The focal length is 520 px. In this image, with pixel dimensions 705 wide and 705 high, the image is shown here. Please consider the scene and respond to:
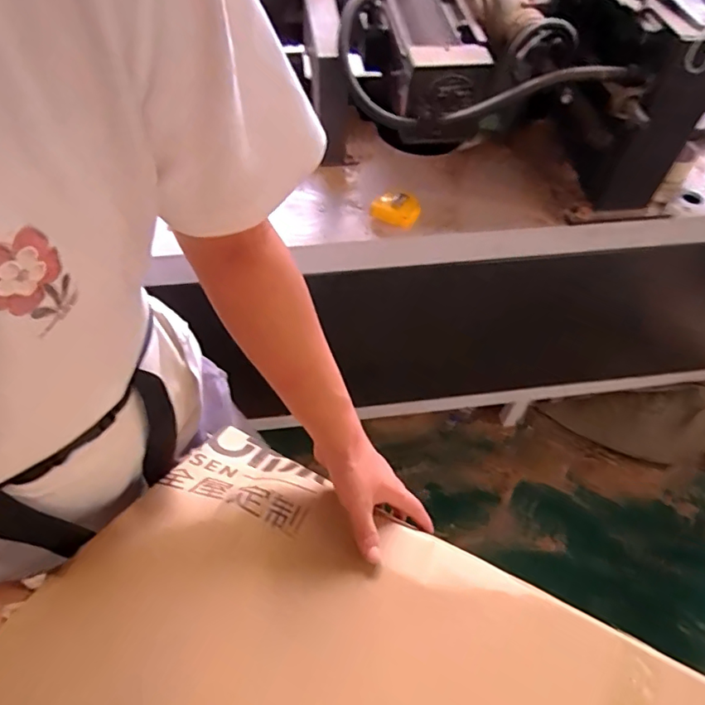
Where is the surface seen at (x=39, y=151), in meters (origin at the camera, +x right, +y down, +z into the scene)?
(-0.127, -0.081, 0.214)

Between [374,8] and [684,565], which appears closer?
[374,8]

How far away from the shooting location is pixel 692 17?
0.713 meters

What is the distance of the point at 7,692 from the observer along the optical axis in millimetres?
375

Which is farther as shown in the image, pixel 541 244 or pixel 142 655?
pixel 541 244

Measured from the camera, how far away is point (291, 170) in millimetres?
354

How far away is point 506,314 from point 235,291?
4.327 ft

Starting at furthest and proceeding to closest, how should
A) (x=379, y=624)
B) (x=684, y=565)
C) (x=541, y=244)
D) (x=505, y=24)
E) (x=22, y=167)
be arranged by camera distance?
(x=684, y=565) > (x=541, y=244) > (x=505, y=24) > (x=379, y=624) > (x=22, y=167)

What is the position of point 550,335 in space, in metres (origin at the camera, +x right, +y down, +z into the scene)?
(0.604, -0.049, 1.584)

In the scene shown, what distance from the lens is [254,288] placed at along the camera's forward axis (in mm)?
453

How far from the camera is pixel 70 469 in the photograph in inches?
16.94

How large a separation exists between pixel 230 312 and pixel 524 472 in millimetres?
1245

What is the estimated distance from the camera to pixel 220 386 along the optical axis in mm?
702

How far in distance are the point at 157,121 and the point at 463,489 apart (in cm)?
137.9

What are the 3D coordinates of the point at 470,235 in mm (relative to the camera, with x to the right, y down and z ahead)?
(205, -201, 899)

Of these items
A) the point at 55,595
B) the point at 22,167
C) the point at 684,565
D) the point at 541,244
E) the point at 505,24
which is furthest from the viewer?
the point at 684,565

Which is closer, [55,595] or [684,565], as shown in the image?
[55,595]

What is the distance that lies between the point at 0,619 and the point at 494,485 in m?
1.277

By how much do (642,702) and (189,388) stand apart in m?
0.559

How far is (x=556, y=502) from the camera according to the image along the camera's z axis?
1.464 m

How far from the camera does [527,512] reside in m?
1.423

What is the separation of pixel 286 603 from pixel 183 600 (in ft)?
0.309

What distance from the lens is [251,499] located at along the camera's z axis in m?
0.536
